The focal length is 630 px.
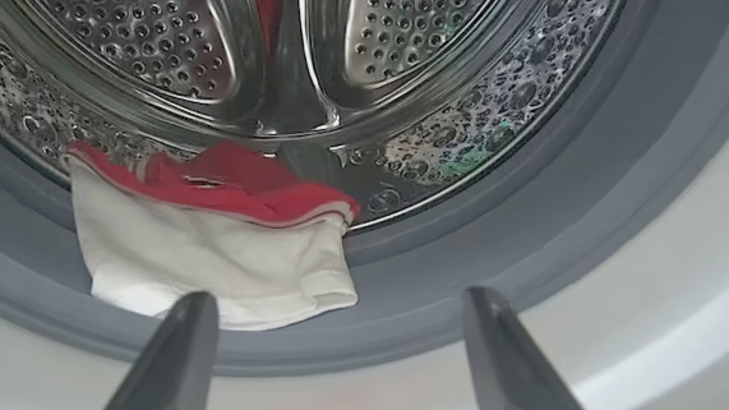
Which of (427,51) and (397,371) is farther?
(427,51)

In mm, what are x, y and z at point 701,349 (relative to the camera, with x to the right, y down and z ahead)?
(147, 63, 276)

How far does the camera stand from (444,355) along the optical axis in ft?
0.86

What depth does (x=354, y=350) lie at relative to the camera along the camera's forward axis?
0.841ft

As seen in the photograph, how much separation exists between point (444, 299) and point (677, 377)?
0.388 feet

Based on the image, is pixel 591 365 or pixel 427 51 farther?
pixel 427 51

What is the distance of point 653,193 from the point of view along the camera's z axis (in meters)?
0.23

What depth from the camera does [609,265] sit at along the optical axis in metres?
0.25

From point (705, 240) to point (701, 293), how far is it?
0.089 feet

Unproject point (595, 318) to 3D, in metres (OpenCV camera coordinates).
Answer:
(0.095, 0.047, 0.260)

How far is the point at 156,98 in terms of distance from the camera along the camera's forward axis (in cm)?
52.5

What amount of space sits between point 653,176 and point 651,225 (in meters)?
0.02

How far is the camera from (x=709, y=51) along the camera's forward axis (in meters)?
0.21

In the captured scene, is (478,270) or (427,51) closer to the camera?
(478,270)

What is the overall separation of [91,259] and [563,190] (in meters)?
0.18

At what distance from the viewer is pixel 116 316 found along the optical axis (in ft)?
0.76

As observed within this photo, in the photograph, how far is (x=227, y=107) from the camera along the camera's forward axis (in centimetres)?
54.3
